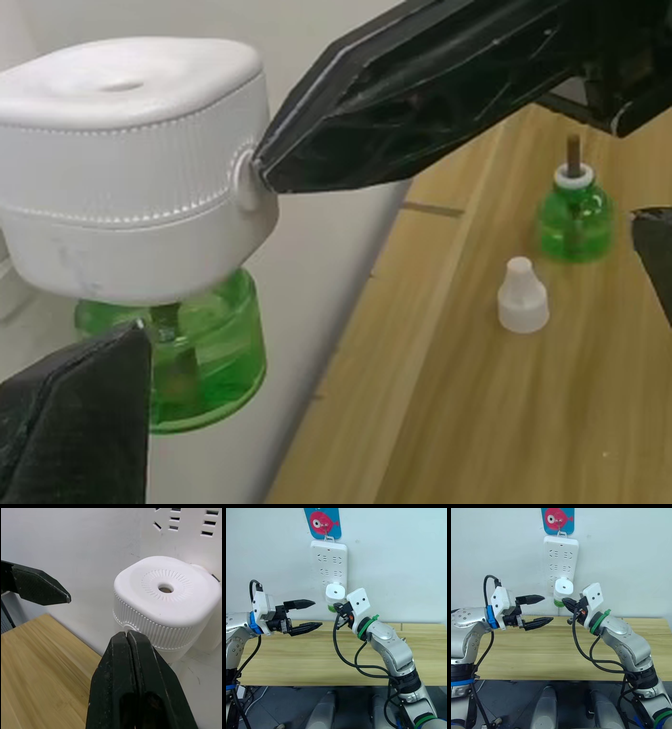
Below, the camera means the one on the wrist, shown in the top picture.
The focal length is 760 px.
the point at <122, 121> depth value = 13 cm.
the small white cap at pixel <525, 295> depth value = 43 cm.
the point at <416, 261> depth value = 48 cm.
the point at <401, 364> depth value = 43 cm.
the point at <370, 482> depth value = 37 cm.
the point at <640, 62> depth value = 16 cm.
